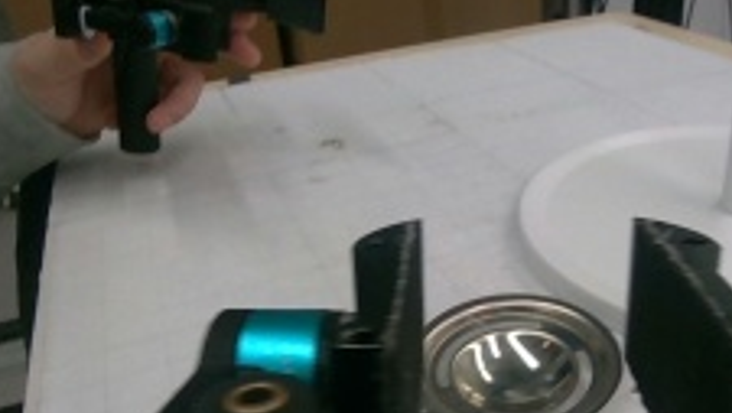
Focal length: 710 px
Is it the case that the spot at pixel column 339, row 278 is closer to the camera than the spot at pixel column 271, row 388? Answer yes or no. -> no
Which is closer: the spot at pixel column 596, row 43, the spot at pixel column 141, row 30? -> the spot at pixel column 141, row 30
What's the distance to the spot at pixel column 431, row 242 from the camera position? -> 34.3 centimetres
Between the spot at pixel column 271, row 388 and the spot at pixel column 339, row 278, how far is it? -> 25.1 centimetres
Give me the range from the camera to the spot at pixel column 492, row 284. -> 30.2 centimetres
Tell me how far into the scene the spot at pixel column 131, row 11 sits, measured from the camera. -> 34.7 centimetres
